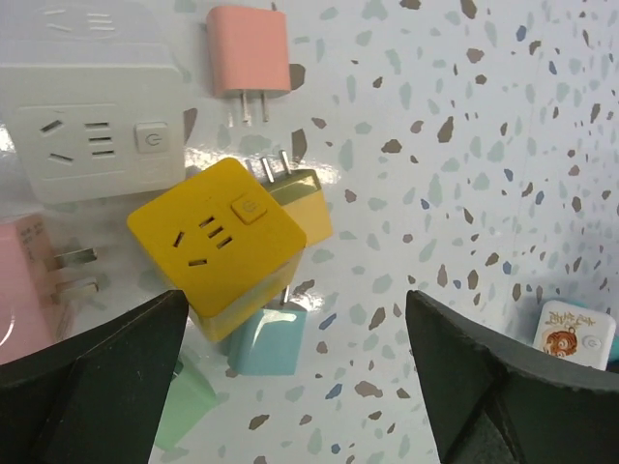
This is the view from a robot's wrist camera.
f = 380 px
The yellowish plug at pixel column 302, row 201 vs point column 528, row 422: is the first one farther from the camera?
yes

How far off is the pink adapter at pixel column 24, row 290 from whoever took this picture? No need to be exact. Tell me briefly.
I'd say 0.14 metres.

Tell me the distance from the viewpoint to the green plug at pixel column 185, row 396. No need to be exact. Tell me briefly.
Depth: 0.21 metres.

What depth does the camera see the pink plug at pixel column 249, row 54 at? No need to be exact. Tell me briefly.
Maybe 0.20 metres.

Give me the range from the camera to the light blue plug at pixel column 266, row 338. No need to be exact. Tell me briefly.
Estimated at 0.23 metres.

